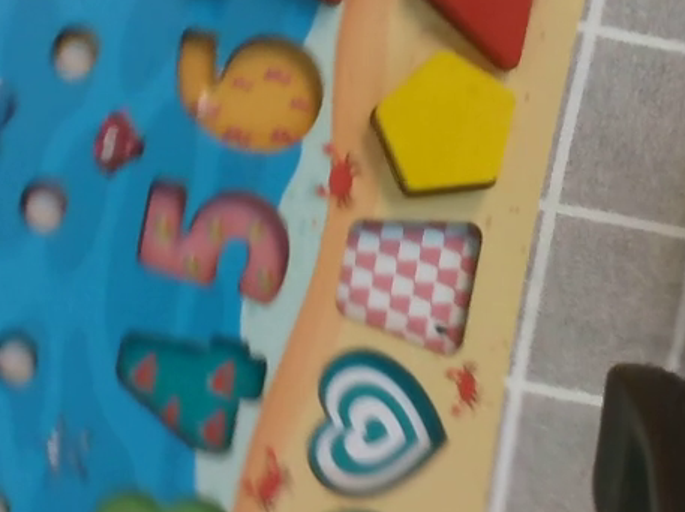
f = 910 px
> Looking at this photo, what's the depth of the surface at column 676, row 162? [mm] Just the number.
243
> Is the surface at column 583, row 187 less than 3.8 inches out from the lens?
No.
